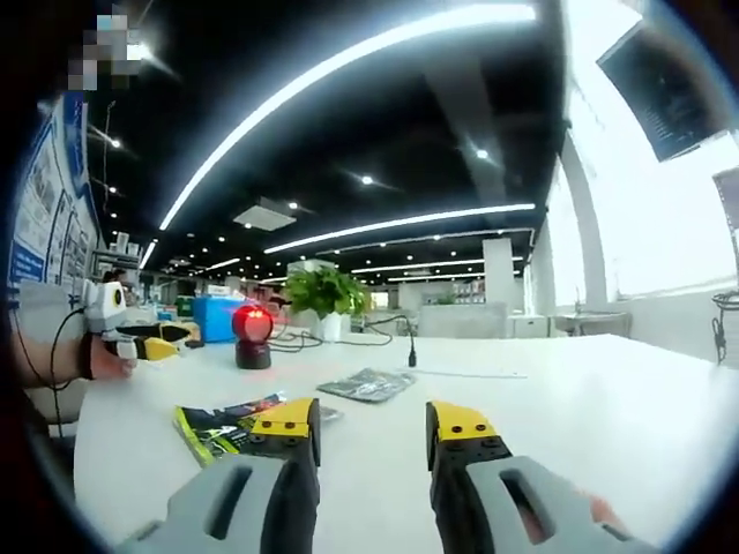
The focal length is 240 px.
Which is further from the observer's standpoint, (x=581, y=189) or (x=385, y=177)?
(x=385, y=177)

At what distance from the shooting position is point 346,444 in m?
0.197

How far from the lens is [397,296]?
5176 mm

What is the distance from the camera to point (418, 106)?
2.020 metres

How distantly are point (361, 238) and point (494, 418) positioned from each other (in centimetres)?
509.3

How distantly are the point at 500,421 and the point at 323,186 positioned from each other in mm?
3798

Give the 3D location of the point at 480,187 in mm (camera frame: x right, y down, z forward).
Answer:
(1486, -1496, 3325)

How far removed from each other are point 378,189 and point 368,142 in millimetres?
1038

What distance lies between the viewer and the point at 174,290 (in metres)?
4.833

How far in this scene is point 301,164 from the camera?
2.946 meters

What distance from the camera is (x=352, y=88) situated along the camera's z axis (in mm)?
1789

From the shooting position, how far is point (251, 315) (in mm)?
447

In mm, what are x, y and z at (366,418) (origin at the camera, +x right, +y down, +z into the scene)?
(-20, 158, 261)

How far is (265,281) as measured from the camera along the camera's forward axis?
514.5 cm

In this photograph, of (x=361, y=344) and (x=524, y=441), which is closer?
(x=524, y=441)

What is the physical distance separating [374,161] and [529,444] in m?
3.310

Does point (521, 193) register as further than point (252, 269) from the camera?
No
